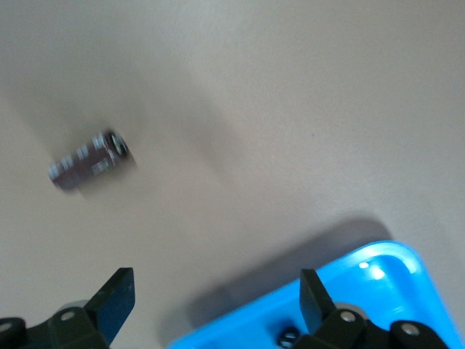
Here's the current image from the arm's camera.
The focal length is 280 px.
fingers to the capacitor at (x=107, y=150) forward along the tool axis: 7.5 cm
hand lateral shift for the capacitor at (x=107, y=150): 9.6 cm to the left
